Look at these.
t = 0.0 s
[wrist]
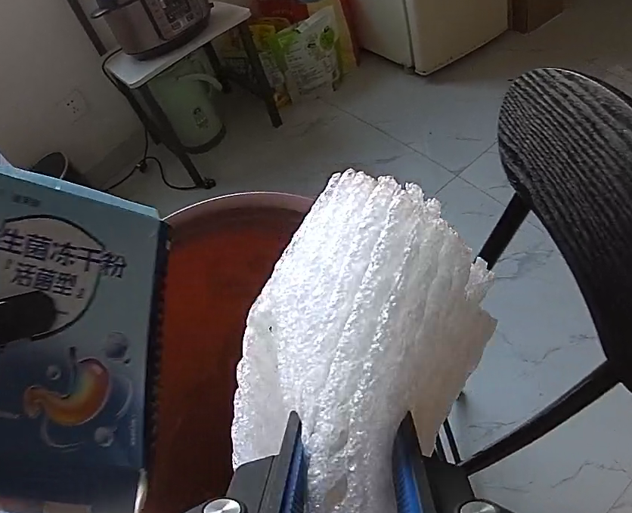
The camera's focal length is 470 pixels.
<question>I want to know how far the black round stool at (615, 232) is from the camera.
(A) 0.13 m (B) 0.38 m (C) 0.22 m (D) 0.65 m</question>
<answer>(C) 0.22 m</answer>
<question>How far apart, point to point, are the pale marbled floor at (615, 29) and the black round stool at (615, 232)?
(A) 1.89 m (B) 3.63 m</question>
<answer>(A) 1.89 m</answer>
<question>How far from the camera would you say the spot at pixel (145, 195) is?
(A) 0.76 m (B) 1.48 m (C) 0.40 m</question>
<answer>(B) 1.48 m</answer>
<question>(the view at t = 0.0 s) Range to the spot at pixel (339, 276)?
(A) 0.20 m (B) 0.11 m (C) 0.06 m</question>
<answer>(B) 0.11 m</answer>
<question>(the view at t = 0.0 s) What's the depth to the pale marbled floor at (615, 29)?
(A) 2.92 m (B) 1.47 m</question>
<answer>(B) 1.47 m</answer>
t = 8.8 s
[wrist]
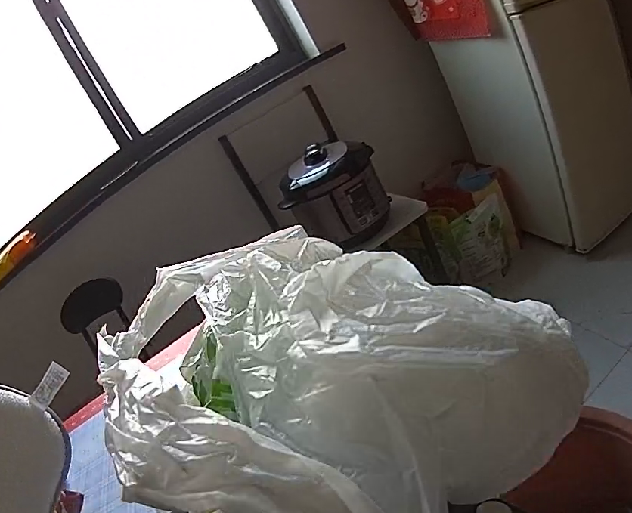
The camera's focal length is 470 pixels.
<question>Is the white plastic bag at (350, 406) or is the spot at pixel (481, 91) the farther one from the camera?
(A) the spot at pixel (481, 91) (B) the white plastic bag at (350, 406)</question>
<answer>(A) the spot at pixel (481, 91)</answer>
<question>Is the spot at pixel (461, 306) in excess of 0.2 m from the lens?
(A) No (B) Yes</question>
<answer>(A) No</answer>
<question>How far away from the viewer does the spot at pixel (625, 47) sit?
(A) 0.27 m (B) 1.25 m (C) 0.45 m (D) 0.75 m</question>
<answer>(B) 1.25 m</answer>
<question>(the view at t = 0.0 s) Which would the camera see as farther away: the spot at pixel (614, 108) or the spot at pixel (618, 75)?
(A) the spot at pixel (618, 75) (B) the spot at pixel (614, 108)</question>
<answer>(A) the spot at pixel (618, 75)</answer>
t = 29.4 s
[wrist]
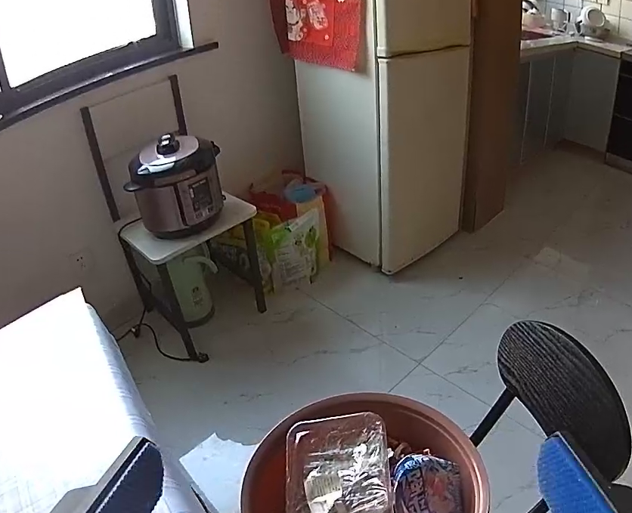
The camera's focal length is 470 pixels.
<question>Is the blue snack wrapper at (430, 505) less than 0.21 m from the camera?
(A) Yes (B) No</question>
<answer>(B) No</answer>
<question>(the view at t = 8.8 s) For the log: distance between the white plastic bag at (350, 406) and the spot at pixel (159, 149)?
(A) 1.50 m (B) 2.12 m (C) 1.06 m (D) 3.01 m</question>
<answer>(A) 1.50 m</answer>
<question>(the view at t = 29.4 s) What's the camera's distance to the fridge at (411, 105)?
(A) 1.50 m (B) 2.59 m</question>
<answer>(A) 1.50 m</answer>
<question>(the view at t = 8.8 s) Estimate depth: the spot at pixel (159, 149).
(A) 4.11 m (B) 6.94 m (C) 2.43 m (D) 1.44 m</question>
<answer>(D) 1.44 m</answer>
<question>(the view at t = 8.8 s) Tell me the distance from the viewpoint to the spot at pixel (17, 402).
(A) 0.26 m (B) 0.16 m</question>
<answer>(A) 0.26 m</answer>
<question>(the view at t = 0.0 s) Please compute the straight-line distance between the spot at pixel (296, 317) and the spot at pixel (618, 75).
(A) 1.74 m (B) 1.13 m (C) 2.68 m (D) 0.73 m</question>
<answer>(A) 1.74 m</answer>
